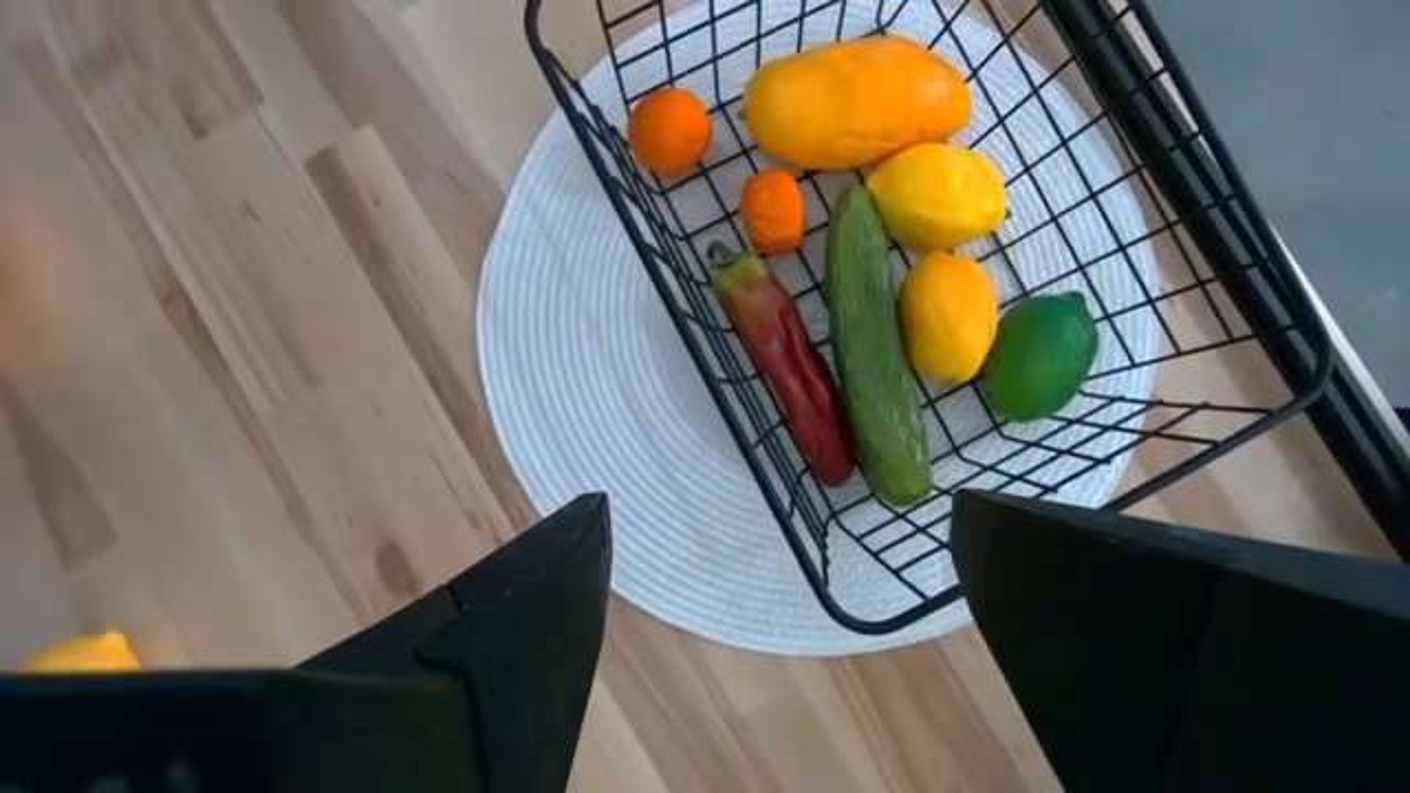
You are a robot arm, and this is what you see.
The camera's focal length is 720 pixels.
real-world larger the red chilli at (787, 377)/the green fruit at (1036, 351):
red chilli
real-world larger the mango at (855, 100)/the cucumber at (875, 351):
cucumber
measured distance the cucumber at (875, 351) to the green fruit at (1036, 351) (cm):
7.9
